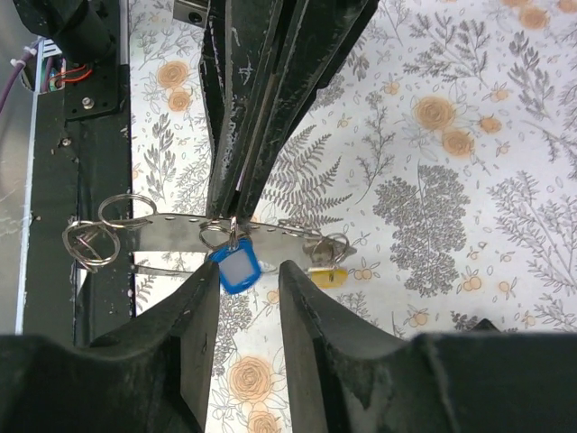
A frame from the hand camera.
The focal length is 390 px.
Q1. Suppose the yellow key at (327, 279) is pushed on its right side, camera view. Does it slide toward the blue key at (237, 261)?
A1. Yes

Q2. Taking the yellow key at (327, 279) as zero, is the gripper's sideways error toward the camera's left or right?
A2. Left

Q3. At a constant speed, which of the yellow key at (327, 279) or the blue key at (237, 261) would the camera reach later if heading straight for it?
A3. The yellow key

